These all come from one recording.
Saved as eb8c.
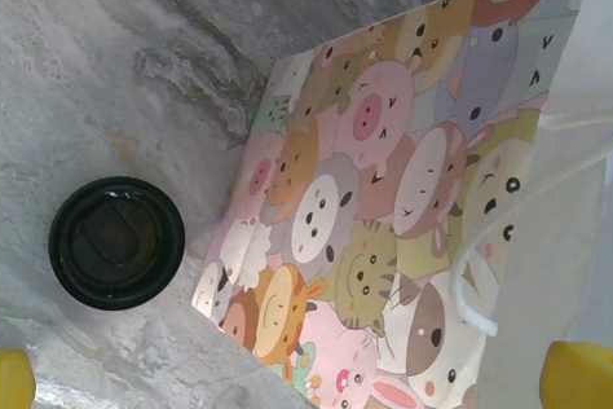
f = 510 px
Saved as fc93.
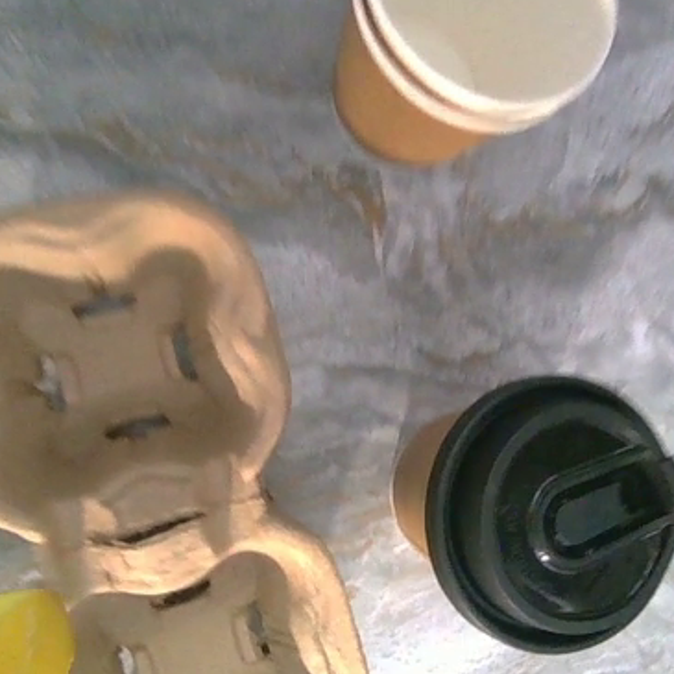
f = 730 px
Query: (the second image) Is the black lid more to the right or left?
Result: right
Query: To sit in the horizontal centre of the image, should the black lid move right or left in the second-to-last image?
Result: right
